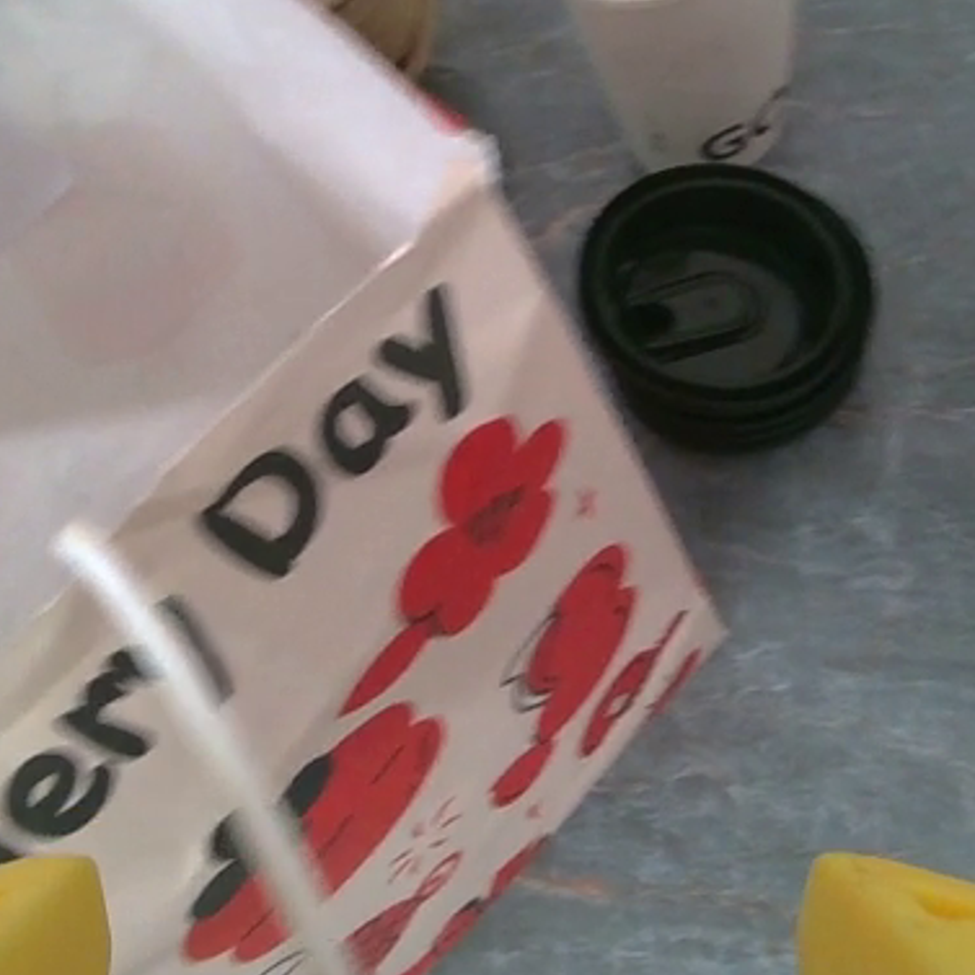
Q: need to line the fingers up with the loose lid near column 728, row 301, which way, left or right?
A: Right
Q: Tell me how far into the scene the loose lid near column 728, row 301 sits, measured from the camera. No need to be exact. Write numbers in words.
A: Thirty-three centimetres
